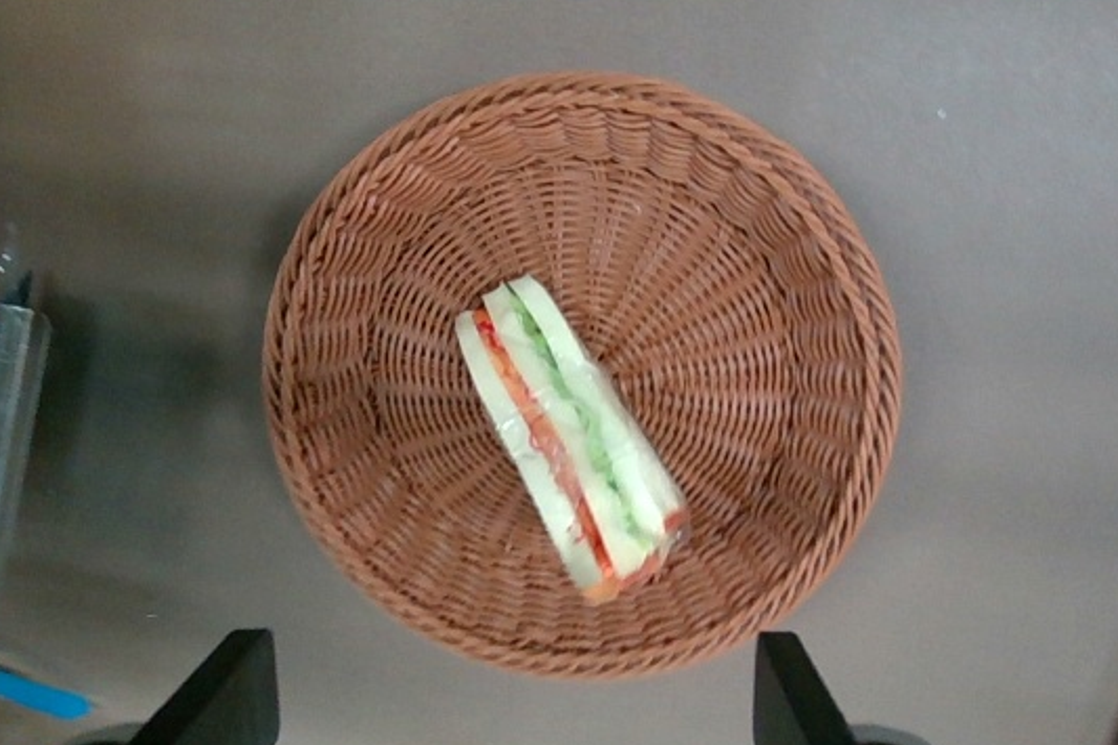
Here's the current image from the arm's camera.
The span of the basket seen at (785, 246) from edge to edge is 291 mm.
In reality, the sandwich seen at (567, 435) is 53 mm wide.
From where the picture was taken, the sandwich seen at (567, 435) is about 340 mm away.
